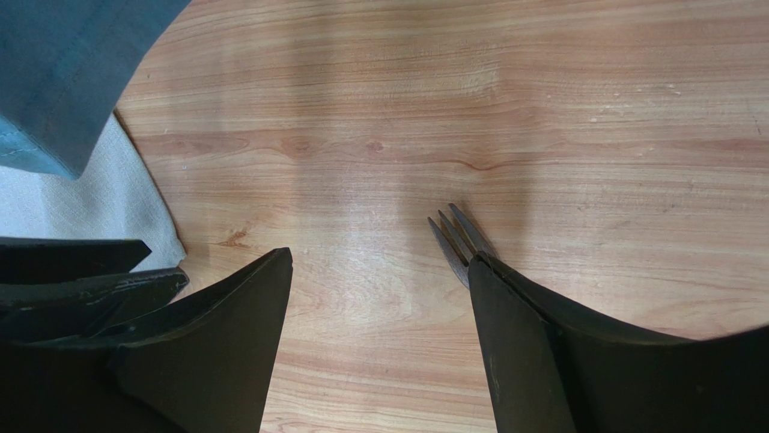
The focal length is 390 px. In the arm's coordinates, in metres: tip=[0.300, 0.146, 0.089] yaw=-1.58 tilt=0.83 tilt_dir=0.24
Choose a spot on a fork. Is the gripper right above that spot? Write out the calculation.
Fork: pixel (460, 251)
Spot straight below the gripper: (414, 234)
Gap right in the picture: about 0.026 m
Gap up in the picture: about -0.009 m
Picture right, in the arm's axes = (cos(yaw), sin(yaw)) = (cos(-1.58), sin(-1.58)) = (-0.009, -1.000)
Picture up, in the arm's axes = (-sin(yaw), cos(yaw)) = (1.000, -0.009)
Move = gap right * picture right + gap up * picture up = 0.026 * (-0.009, -1.000) + (-0.009) * (1.000, -0.009) = (-0.009, -0.026) m
New position = tip + move = (0.300, 0.146) + (-0.009, -0.026) = (0.291, 0.120) m
Distance to move = sqrt((-0.009)^2 + (-0.026)^2) = 0.028 m
Lined up (within 0.02 m)? 0.028 >= 0.02, so no
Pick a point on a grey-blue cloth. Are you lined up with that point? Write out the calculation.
Grey-blue cloth: pixel (75, 42)
Spot straight below the gripper: (414, 234)
Gap right in the picture: about -0.095 m
Gap up in the picture: about 0.077 m
Picture right, in the arm's axes = (cos(yaw), sin(yaw)) = (cos(-1.58), sin(-1.58)) = (-0.009, -1.000)
Picture up, in the arm's axes = (-sin(yaw), cos(yaw)) = (1.000, -0.009)
Move = gap right * picture right + gap up * picture up = -0.095 * (-0.009, -1.000) + 0.077 * (1.000, -0.009) = (0.078, 0.094) m
New position = tip + move = (0.300, 0.146) + (0.078, 0.094) = (0.378, 0.240) m
Distance to move = sqrt(0.078^2 + 0.094^2) = 0.122 m
Lined up (within 0.02 m)? 0.122 >= 0.02, so no
